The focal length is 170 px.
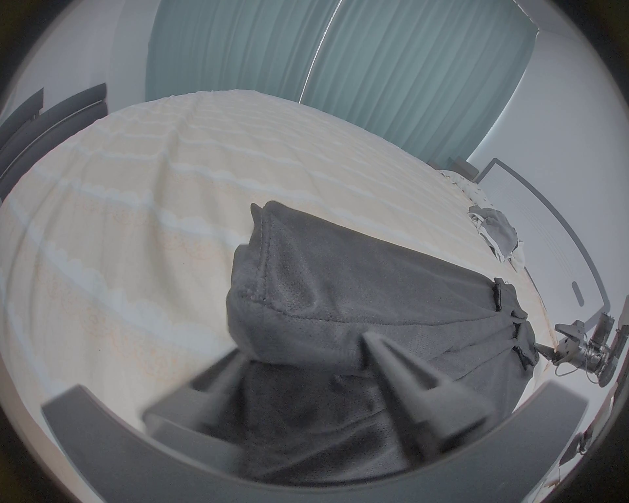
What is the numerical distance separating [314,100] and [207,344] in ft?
5.350

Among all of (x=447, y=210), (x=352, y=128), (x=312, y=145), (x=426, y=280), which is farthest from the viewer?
(x=352, y=128)

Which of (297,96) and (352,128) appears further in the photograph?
(297,96)

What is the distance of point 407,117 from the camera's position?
1104 mm

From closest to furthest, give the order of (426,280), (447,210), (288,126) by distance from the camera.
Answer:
1. (426,280)
2. (288,126)
3. (447,210)

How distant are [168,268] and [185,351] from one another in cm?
5.2

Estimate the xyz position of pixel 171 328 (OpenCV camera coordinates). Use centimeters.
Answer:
(-7.7, 4.2, 7.1)

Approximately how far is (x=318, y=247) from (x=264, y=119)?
40.5cm

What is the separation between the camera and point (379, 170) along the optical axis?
370 millimetres

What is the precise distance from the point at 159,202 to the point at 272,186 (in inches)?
4.38

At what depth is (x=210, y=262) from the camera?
103 millimetres

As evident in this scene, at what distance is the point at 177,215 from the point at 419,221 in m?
0.332

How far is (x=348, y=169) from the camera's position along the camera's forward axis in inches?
11.38

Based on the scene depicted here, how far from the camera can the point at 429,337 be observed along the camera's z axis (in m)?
0.125

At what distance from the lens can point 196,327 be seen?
0.077 meters

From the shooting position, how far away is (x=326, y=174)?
24.1 centimetres

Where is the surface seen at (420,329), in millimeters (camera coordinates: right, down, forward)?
(93, 68, 126)

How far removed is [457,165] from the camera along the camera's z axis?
4.153 feet

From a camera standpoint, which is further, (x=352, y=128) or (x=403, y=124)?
(x=403, y=124)

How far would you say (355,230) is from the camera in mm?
180

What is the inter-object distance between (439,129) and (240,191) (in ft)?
6.169

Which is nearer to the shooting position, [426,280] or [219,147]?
[426,280]

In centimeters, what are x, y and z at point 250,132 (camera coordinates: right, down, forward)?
(-11.6, -21.8, 26.0)
